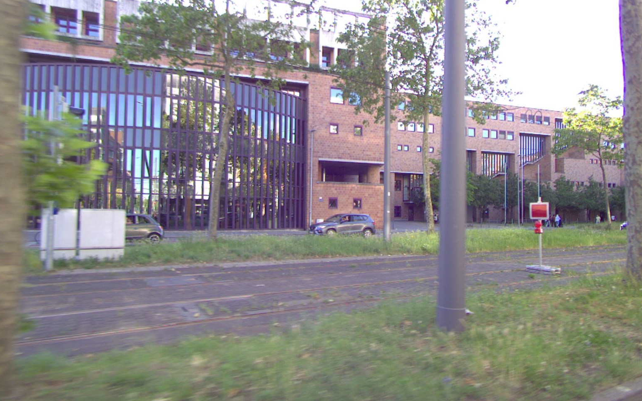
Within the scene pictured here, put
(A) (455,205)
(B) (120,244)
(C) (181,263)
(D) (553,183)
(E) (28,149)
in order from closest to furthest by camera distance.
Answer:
(E) (28,149)
(A) (455,205)
(C) (181,263)
(B) (120,244)
(D) (553,183)

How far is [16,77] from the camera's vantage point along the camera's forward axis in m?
2.52

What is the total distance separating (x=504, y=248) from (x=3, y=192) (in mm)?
17593

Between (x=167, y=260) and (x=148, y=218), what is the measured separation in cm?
891

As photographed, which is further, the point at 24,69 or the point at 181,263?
the point at 181,263

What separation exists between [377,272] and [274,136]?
26383 millimetres

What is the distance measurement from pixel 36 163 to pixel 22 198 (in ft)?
1.95

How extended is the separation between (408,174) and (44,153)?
68.8 meters

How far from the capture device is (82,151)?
10.4ft

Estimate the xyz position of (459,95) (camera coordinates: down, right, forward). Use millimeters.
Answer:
(-1147, 1579, 4626)

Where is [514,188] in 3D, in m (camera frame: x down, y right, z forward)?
(-1.88, 31.67, 66.42)

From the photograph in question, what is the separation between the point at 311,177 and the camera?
3721 centimetres

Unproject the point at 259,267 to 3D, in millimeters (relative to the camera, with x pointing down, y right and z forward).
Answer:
(1694, -1619, 10835)

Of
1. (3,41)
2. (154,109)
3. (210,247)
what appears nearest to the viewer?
(3,41)

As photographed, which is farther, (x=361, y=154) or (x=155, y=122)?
(x=361, y=154)

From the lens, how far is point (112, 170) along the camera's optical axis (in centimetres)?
2975

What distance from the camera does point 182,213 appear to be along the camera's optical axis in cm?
3651

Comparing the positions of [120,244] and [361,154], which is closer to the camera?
[120,244]

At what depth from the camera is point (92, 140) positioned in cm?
311

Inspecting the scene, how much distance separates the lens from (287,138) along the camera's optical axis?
36243mm

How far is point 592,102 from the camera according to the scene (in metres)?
28.5

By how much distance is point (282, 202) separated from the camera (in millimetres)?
35770

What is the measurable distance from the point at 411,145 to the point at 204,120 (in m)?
43.9
